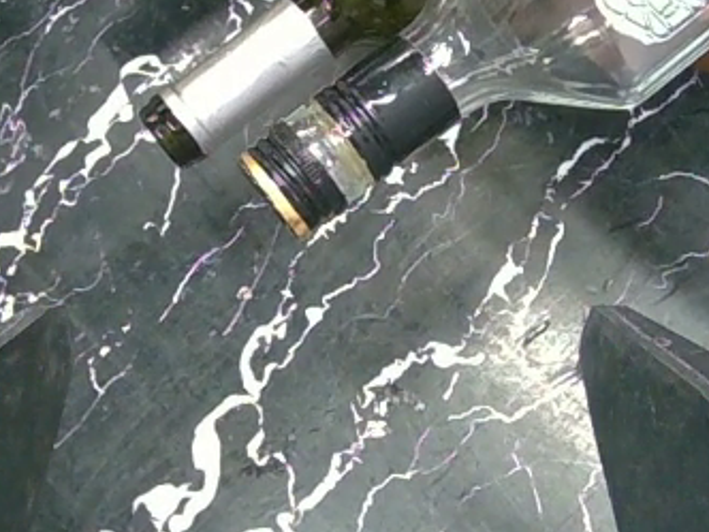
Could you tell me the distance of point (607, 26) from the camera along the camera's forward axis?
0.224 meters

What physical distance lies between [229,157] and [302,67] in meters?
0.098

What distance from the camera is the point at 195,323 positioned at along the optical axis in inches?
15.67

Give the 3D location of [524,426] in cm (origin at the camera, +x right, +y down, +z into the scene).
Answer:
(6.5, 6.1, 36.3)

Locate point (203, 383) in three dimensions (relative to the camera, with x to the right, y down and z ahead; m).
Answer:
(-0.063, 0.049, 0.391)

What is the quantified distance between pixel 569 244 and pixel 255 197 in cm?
13.6

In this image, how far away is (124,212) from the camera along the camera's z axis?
0.418 m

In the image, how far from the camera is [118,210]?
419 mm

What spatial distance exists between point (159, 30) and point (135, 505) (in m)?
0.218

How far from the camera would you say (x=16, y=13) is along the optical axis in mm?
458

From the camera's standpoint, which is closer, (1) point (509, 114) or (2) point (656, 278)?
(2) point (656, 278)

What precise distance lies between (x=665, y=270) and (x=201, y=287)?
19.2 centimetres

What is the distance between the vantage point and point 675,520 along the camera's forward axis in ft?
0.370

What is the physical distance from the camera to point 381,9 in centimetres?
32.4

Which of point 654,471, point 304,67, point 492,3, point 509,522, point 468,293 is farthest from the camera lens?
point 468,293

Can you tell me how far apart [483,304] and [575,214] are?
53mm

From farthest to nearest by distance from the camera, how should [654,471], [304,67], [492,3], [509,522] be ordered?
[509,522] → [304,67] → [492,3] → [654,471]

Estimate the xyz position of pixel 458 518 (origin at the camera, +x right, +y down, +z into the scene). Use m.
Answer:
(0.039, 0.095, 0.359)

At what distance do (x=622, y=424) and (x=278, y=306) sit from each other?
0.270 m

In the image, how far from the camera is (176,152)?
32.8cm

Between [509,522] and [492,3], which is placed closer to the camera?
[492,3]

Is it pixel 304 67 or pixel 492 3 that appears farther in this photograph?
pixel 304 67

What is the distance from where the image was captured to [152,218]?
41.5 centimetres
